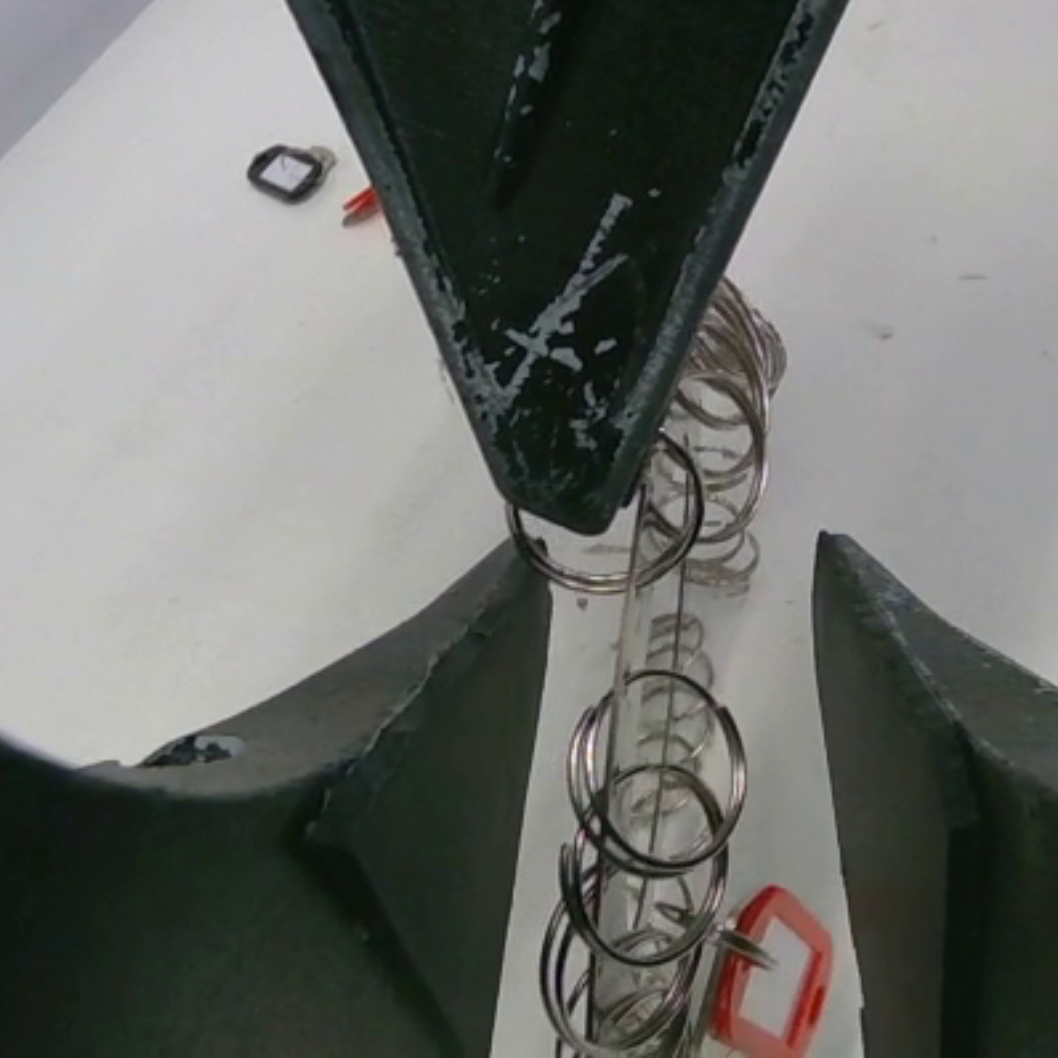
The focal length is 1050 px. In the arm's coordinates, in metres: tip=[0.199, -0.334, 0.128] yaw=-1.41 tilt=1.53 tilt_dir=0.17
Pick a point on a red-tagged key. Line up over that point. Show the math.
Red-tagged key: at (769, 1016)
Going straight down, the gripper lands at: (684, 556)
Error right in the image ~ -0.018 m, ignoring height (the point only appears right of the landing spot because of the viewpoint)
Error up in the image ~ -0.044 m
Image right, in the arm's axes = (cos(yaw), sin(yaw)) = (cos(-1.41), sin(-1.41)) = (0.160, -0.987)
Image up, in the arm's axes = (-sin(yaw), cos(yaw)) = (0.987, 0.160)
Move = error right * image right + error up * image up = -0.018 * (0.160, -0.987) + (-0.044) * (0.987, 0.160) = (-0.046, 0.011) m
Target = tip + move = (0.199, -0.334) + (-0.046, 0.011) = (0.153, -0.323) m
Distance to move = sqrt((-0.046)**2 + 0.011**2) = 0.047 m
Lined up to begin with (within 0.02 m)? 0.047 >= 0.02, so no
